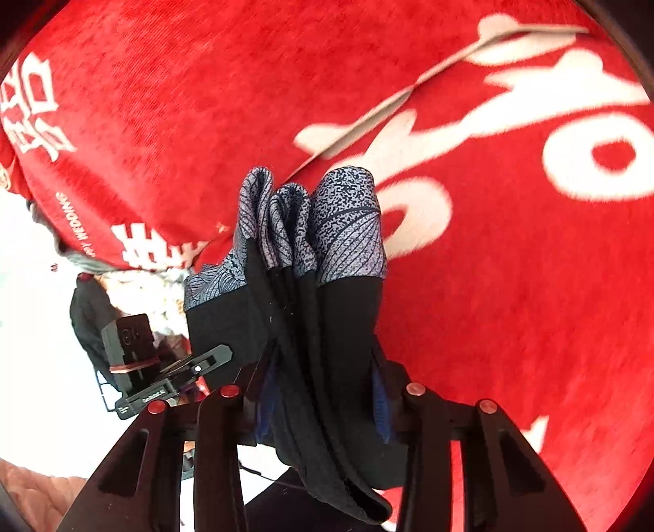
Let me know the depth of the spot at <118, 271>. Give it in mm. About 655 mm from the camera.
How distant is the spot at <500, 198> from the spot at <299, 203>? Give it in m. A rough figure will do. Estimated: 0.12 m.
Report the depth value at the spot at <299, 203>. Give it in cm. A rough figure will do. It's 12 cm away.
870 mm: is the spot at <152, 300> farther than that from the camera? No.
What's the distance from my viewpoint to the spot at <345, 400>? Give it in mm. I'd estimate 107 mm.
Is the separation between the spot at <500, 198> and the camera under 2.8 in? No.
